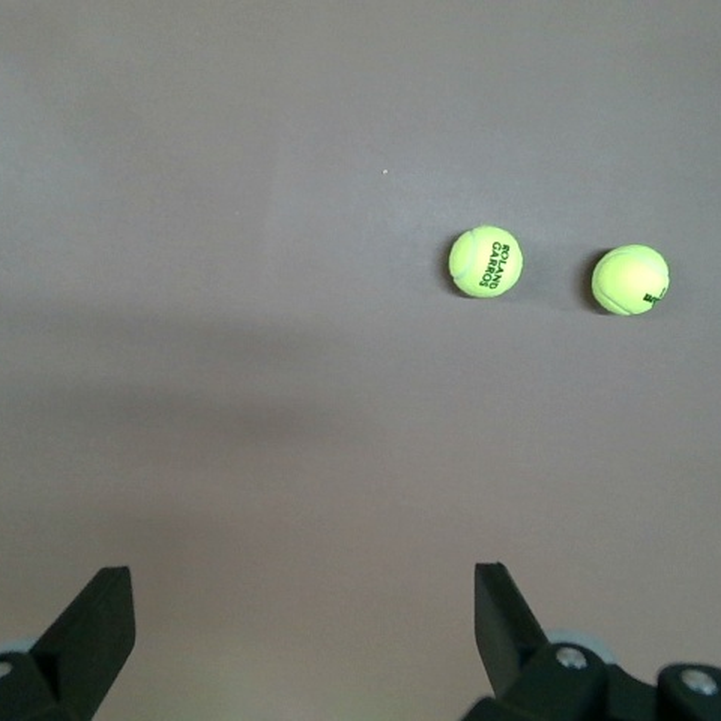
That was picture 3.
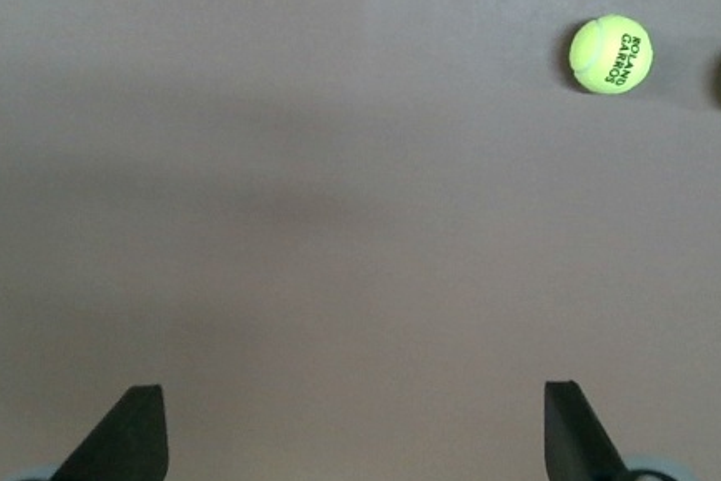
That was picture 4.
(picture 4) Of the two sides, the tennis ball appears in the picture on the right.
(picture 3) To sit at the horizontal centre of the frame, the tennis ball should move left.
